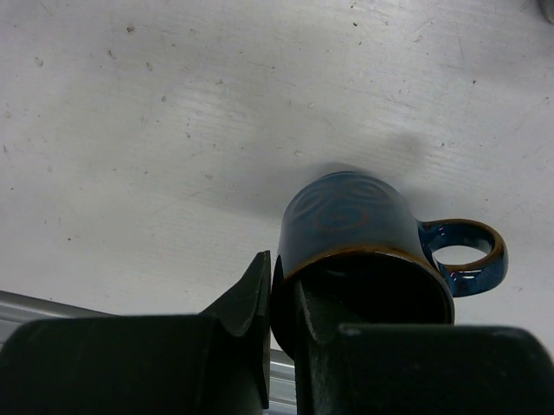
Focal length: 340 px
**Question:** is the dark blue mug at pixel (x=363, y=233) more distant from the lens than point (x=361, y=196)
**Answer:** no

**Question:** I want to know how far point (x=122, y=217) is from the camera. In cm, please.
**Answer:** roughly 19.9 centimetres

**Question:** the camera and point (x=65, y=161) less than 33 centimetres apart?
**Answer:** yes

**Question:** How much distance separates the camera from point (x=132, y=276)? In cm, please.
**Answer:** roughly 22.0 centimetres

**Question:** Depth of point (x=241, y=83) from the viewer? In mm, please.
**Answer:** roughly 158 millimetres

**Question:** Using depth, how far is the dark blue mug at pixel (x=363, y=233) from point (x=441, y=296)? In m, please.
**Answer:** roughly 0.033 metres

